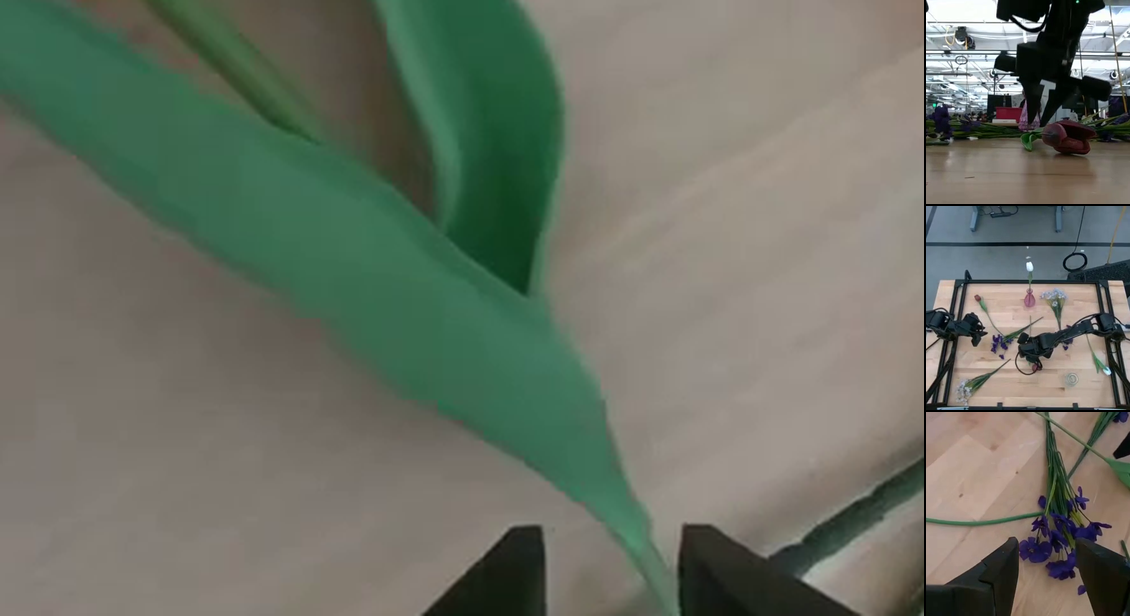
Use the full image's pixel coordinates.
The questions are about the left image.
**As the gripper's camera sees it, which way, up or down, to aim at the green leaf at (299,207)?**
Up

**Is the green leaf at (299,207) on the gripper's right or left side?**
Left

